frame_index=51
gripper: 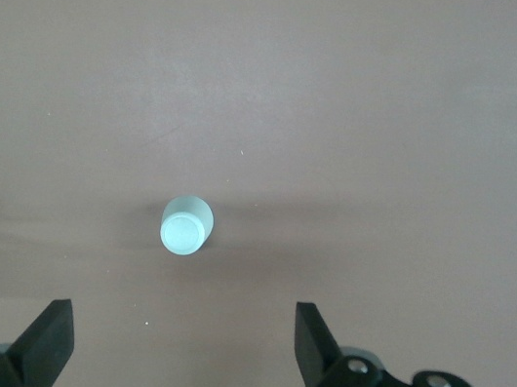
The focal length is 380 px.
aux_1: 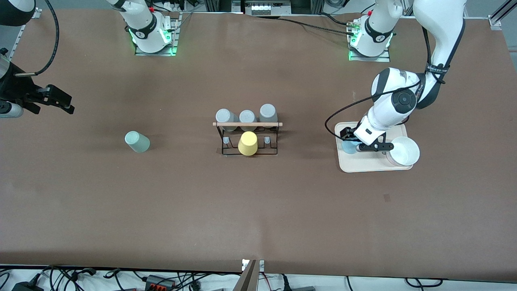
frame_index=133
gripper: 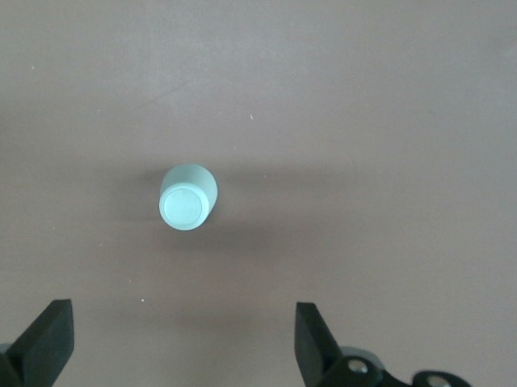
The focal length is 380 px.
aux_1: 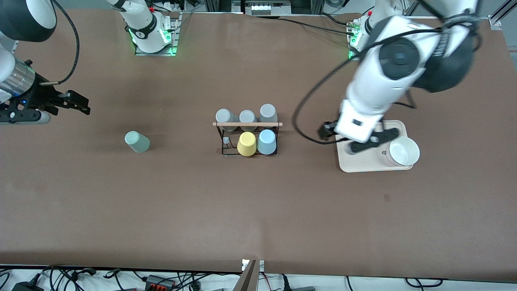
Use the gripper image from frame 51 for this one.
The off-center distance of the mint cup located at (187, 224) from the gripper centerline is 0.7 in to the left.
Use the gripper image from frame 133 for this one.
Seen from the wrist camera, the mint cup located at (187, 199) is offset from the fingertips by 0.6 in to the left.
